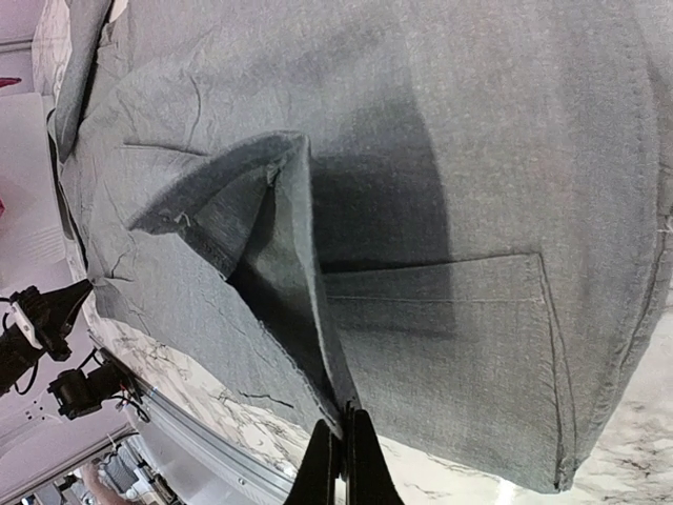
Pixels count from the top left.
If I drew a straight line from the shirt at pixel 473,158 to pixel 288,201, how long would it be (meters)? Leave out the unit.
0.085
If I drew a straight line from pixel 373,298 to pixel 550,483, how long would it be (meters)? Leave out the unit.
0.133
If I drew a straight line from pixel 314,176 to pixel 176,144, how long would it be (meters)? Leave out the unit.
0.128
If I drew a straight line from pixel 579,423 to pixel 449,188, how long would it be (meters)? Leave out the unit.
0.116
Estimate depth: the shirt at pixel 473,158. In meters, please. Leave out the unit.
0.112
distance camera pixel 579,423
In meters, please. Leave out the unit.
0.117
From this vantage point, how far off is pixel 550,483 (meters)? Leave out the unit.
0.129
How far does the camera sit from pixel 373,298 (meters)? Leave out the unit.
0.164
